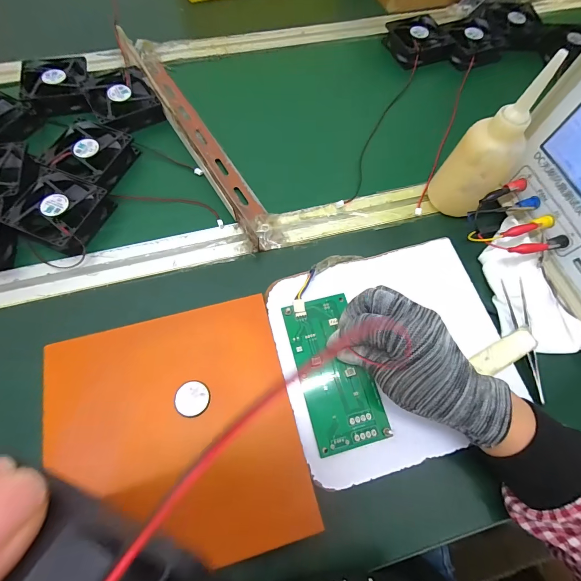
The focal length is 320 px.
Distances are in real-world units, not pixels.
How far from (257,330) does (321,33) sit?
1.639ft

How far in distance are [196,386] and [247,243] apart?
0.16 m

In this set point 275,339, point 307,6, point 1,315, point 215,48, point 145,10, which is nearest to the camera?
point 275,339

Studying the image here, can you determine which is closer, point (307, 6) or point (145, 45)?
point (145, 45)

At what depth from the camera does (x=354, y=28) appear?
0.51 m

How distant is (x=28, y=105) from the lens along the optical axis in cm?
40.3

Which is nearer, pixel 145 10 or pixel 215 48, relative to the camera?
pixel 215 48

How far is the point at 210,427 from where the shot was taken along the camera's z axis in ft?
0.87

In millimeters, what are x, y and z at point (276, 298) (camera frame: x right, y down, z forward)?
(-14, 8, 317)

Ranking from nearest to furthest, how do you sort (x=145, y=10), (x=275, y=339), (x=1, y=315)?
(x=275, y=339), (x=1, y=315), (x=145, y=10)

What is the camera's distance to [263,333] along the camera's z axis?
303 mm

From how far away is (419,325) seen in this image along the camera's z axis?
231 millimetres

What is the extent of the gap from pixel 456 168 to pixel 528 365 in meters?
0.21

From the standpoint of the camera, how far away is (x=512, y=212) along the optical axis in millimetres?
354

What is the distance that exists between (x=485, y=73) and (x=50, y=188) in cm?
64.9

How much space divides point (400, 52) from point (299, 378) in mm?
508

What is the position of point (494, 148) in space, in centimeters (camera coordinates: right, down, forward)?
(19.5, -13.6, 30.4)

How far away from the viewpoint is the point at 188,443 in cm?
25.9

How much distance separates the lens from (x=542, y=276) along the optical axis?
0.33 m

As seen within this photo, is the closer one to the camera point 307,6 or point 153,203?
point 153,203

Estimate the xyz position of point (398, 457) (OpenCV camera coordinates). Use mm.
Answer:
(94, 145, 276)

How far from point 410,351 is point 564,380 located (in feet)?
0.71

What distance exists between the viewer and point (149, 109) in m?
0.43
